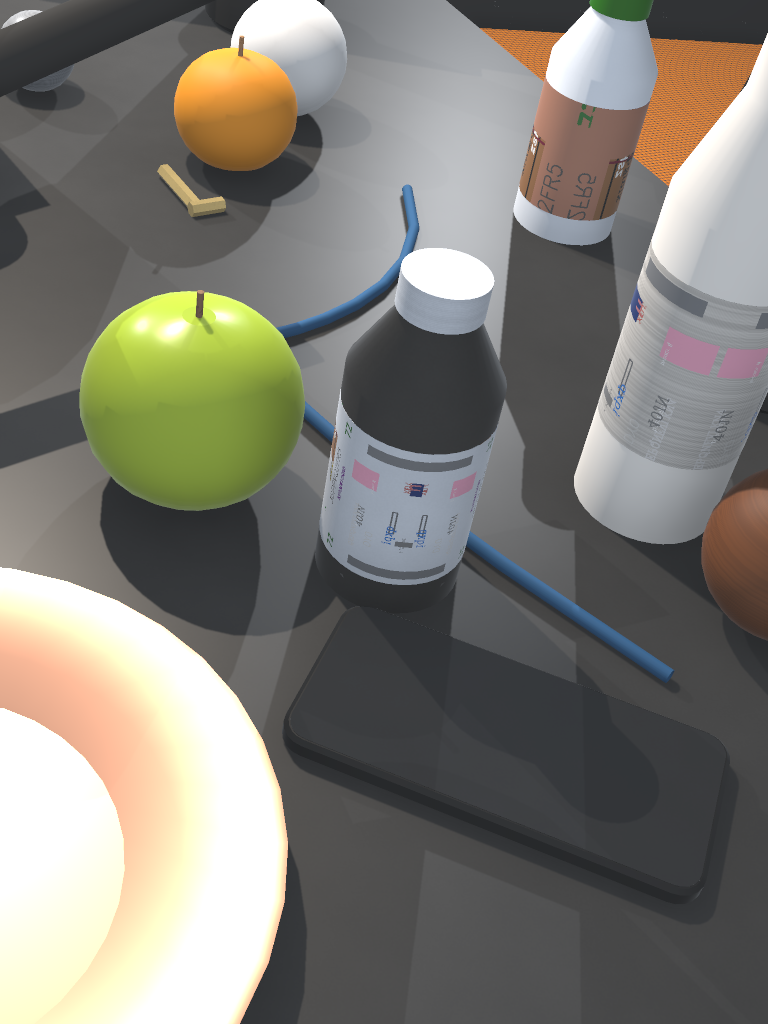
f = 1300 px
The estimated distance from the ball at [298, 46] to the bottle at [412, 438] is 37.4cm.
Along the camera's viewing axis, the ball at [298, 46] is 71.0cm out.
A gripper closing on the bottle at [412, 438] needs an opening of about 5.4cm.
